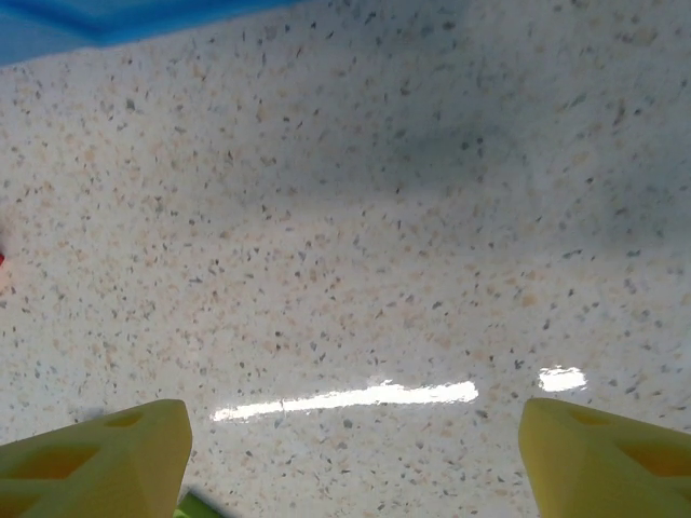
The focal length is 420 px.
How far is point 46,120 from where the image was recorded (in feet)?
0.529

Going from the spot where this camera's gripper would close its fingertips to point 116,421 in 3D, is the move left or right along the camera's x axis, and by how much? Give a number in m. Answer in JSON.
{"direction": "left", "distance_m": 0.045}

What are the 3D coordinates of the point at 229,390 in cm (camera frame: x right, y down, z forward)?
(-4.8, 5.1, 17.1)

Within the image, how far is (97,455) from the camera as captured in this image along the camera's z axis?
6.6 centimetres

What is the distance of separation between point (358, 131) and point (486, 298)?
0.070 metres

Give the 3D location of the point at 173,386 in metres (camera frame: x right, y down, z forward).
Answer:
(-0.073, 0.052, 0.176)

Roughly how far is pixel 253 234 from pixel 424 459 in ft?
0.350

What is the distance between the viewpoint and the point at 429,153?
5.37 inches

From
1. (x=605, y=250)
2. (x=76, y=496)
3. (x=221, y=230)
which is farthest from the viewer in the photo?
(x=221, y=230)

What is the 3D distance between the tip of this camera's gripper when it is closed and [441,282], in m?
0.066

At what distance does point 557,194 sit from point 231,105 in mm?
112

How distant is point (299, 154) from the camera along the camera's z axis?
0.145 metres

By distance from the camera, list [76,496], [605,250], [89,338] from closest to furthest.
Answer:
1. [76,496]
2. [605,250]
3. [89,338]

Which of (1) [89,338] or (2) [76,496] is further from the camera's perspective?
(1) [89,338]

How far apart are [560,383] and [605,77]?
9.8 cm

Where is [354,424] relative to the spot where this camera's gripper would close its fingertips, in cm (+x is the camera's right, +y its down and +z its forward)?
(0.2, 2.8, 7.0)

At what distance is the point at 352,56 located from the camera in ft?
0.441

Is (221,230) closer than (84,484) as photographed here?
No

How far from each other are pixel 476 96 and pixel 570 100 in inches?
1.08

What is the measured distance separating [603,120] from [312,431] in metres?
0.148

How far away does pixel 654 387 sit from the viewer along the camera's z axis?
0.138m

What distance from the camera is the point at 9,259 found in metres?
0.179

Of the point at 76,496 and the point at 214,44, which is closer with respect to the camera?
the point at 76,496

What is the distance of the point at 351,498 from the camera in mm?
171

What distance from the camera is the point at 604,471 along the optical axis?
0.210 feet

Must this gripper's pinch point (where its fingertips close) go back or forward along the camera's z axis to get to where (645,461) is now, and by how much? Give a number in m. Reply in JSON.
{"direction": "back", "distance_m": 0.023}

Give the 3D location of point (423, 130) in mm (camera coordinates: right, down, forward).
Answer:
(25, -43, 135)
